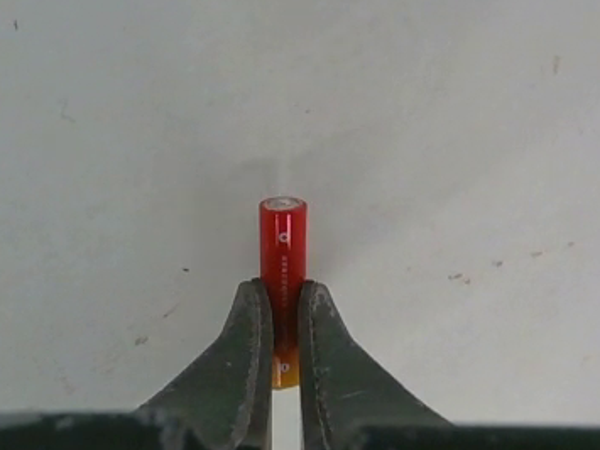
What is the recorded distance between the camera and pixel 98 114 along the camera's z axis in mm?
132

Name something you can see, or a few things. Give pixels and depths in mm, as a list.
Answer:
- red battery (283, 241): 137 mm

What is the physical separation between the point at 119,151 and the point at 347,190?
0.057m

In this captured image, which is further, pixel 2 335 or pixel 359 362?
pixel 2 335

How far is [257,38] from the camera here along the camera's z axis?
14.2 cm

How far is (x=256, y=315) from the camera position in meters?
0.117

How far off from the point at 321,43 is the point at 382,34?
1.6 centimetres

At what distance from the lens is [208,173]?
0.480 ft

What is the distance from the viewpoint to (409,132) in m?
0.168

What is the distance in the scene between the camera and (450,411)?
20.6cm

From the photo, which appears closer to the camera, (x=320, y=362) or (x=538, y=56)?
(x=320, y=362)

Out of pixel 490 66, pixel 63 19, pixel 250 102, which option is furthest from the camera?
pixel 490 66

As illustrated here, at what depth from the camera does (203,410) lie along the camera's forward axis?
0.256 ft

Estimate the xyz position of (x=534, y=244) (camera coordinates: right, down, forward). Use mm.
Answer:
(71, 6, 201)

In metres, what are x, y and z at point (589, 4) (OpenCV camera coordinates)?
(0.080, -0.061, 0.183)

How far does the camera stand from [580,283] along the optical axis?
217 mm

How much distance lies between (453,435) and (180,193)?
0.117 m
